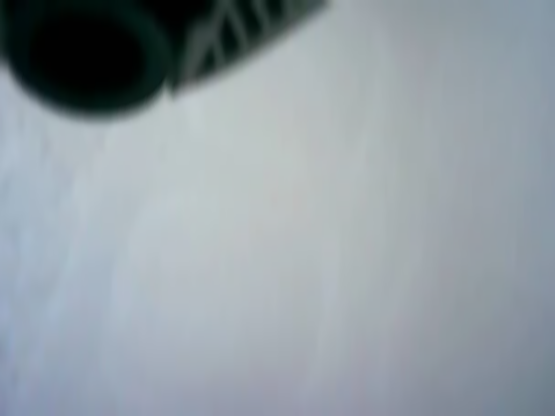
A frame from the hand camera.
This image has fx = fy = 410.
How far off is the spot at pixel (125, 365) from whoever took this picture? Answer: Around 11 inches.
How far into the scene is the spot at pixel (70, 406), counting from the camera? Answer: 12 inches, roughly.
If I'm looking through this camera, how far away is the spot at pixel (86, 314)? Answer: Depth: 11 inches.
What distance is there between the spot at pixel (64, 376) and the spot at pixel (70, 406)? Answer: 1 inch
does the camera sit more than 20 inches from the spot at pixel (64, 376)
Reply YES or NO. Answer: NO.
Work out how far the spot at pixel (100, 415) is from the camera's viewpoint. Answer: Roughly 12 inches from the viewpoint.
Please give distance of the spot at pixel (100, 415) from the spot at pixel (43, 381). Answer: Looks like 2 inches.
